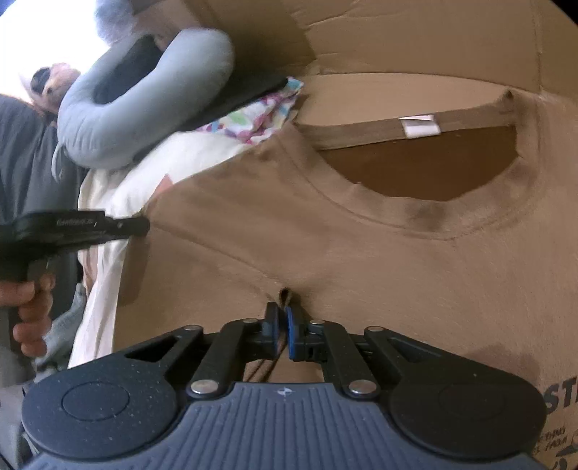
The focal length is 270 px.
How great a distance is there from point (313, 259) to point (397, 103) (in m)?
0.203

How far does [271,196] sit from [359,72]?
0.244 m

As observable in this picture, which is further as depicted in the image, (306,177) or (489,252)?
(306,177)

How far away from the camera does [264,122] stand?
0.285 m

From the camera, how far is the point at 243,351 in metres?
0.084

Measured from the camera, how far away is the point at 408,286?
0.419ft

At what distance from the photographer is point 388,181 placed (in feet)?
0.532

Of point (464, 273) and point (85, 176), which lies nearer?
point (464, 273)

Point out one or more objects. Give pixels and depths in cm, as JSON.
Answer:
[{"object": "brown T-shirt", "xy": [361, 253], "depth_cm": 14.9}]

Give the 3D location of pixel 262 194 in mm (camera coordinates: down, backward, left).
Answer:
(-41, -211, 20)

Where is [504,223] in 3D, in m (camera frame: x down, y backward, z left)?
(-0.012, -0.110, -0.117)

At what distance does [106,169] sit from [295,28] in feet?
1.042

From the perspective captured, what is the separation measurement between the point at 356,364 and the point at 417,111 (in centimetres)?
25.2

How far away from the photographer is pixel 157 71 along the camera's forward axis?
0.241 meters

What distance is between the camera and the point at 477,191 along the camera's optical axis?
0.124 meters

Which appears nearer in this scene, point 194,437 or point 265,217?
point 194,437

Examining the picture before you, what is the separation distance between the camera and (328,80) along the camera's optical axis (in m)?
0.326

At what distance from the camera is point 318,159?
198 millimetres
